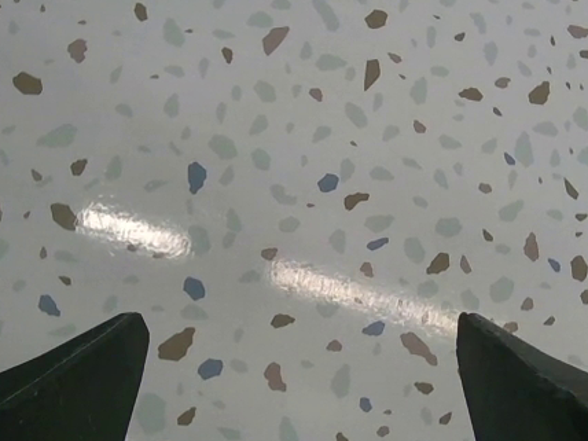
Operator: what is distance of the surface at <275, 357> to the camera
Robot: 34.1 centimeters
Operator: what is distance of the surface at <187, 312> to the camera
Robot: 34.0 centimeters
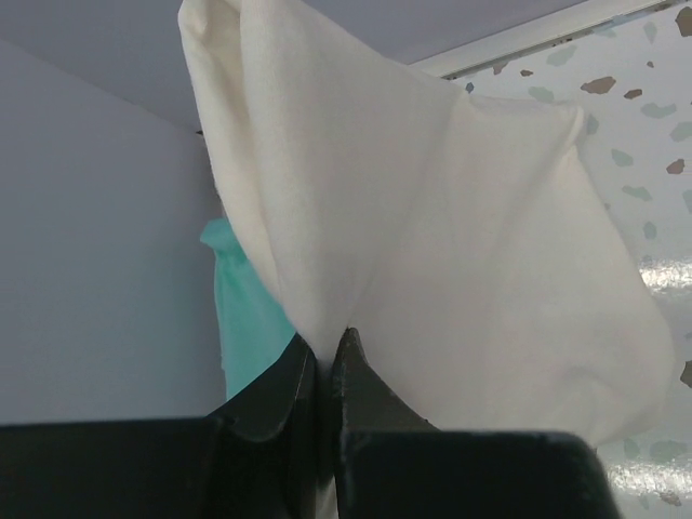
Operator: what is distance of the surface at <458, 124> to the camera
Robot: 27.0 centimeters
Operator: what is distance of the surface at <416, 47> to the camera
Robot: 34.2 centimeters
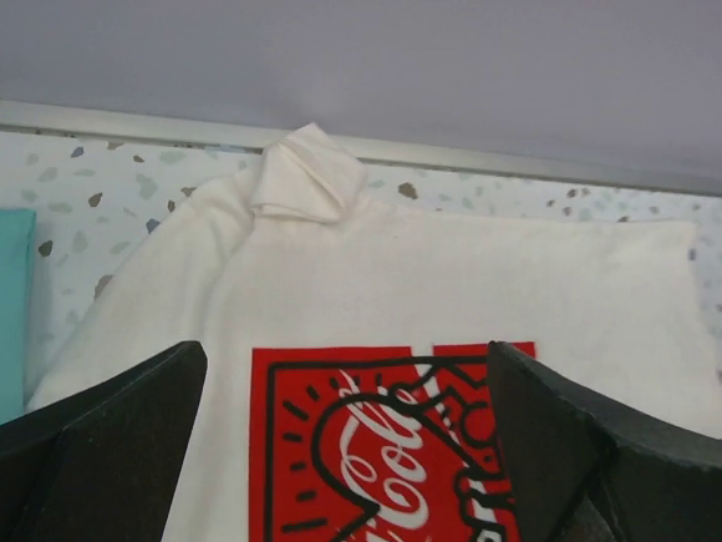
Operator: what is distance of the surface at <337, 437> to the camera
Robot: 37.0 centimeters
Operator: what is distance of the surface at <392, 530> to the camera
Robot: 36.4 centimeters
